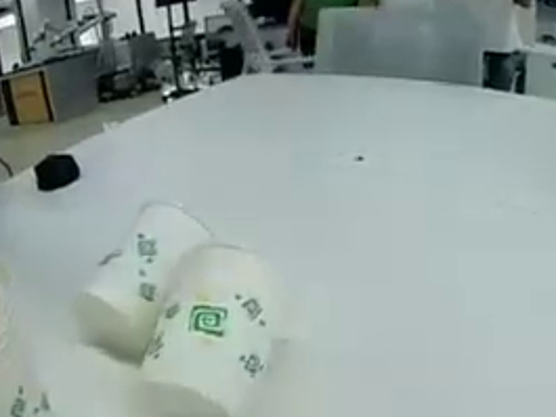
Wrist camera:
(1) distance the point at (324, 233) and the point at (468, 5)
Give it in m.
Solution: 2.07m
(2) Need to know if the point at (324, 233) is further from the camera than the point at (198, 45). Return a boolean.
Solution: false
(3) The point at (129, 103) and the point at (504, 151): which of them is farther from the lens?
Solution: the point at (129, 103)
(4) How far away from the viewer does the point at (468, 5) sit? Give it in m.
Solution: 1.91m
